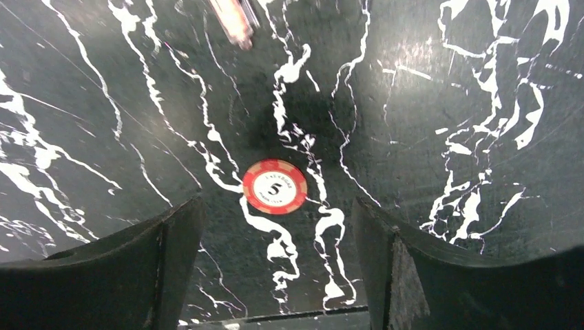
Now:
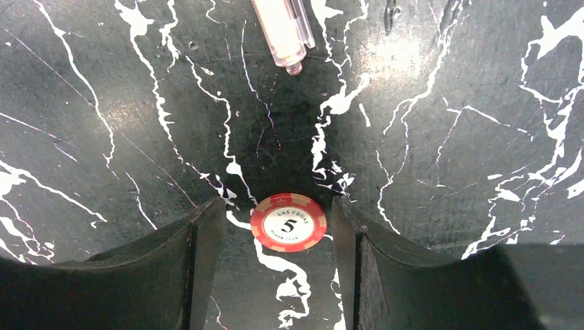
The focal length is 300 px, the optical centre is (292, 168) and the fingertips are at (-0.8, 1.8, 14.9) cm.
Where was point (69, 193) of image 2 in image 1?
[91, 164]
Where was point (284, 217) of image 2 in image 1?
[271, 180]
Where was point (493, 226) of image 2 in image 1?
[453, 180]
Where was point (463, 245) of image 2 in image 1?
[428, 200]
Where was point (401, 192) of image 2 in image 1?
[359, 150]
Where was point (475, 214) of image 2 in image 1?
[432, 169]
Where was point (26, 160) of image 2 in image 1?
[58, 137]
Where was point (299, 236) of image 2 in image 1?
[283, 200]
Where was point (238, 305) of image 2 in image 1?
[236, 267]
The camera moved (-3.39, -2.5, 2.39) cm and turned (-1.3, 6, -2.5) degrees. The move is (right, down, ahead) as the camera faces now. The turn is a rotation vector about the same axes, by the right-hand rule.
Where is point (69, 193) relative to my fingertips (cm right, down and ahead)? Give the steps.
Same point in image 1: (91, 164)
Lens distortion: small
With the camera's turn undone = (91, 164) rotated by (1.3, -6, 2.5) degrees = (42, 146)
Parallax in y = 146 - 193 = -47 px
Pixels from centre = 146 - 168 = -22 px
Depth = (focal length · move down - pixels from centre · move ahead) / parallax = (300 · (-2.5) - (-22) · 2.39) / (-47) = (-750 - (-52.58)) / (-47) = -697.42 / (-47) = 14.8 cm
Right of the camera ≈ -11.2 cm
Down from the camera ≈ 1.3 cm
From the fingertips = (right, down, depth) - fingertips = (-11.2, 1.3, 14.8) - (-0.8, 1.8, 14.9) = (-10.4, -0.5, -0.1) cm
Between the fingers? no
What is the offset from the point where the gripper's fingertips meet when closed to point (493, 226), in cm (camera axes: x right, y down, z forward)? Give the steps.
Same point in image 1: (453, 180)
Lens distortion: small
With the camera's turn undone = (453, 180) rotated by (1.3, -6, 2.5) degrees = (414, 179)
Parallax in x = 414 - 493 = -79 px
Pixels from centre = 414 - 292 = 122 px
Depth = (focal length · move right - pixels from centre · move ahead) / parallax = (300 · (-3.39) - 122 · 2.39) / (-79) = (-1017 - 291.58) / (-79) = -1308.58 / (-79) = 16.6 cm
Right of the camera ≈ 11.3 cm
Down from the camera ≈ 3.3 cm
From the fingertips = (right, down, depth) - fingertips = (11.3, 3.3, 16.6) - (-0.8, 1.8, 14.9) = (12.1, 1.5, 1.7) cm
Between the fingers? no
